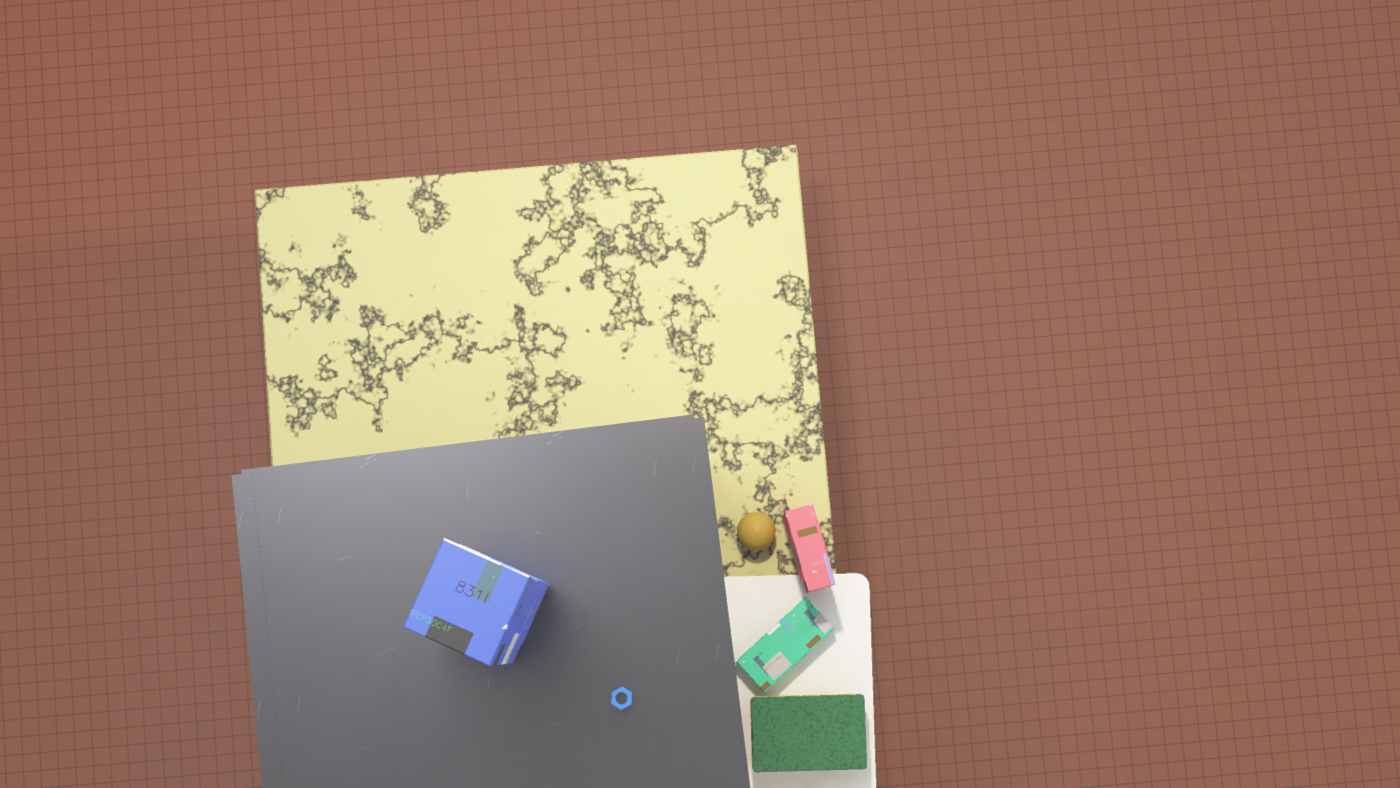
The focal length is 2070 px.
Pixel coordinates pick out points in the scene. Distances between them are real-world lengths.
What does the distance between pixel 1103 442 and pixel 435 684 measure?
4.978 ft

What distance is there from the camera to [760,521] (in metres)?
2.095

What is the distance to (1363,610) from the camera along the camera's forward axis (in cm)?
295.9

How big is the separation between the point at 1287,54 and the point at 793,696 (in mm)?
1485

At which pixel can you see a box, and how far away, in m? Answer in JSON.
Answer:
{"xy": [785, 644], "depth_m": 2.096}

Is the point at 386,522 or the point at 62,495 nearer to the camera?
the point at 386,522

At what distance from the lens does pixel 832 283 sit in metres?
3.015

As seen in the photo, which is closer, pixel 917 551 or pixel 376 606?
pixel 376 606

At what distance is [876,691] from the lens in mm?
2946

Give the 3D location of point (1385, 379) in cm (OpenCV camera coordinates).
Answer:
(99.3, -2.1, 299.8)

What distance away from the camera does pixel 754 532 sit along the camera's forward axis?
2091 mm

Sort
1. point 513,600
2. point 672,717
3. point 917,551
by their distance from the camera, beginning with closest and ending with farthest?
1. point 513,600
2. point 672,717
3. point 917,551

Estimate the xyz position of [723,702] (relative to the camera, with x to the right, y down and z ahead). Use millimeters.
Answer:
(19, 254, 1708)

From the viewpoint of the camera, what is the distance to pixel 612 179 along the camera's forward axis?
7.134 ft

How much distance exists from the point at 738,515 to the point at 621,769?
480 millimetres

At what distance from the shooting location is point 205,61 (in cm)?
305.5

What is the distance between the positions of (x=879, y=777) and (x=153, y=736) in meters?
1.032

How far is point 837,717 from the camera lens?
81.60 inches
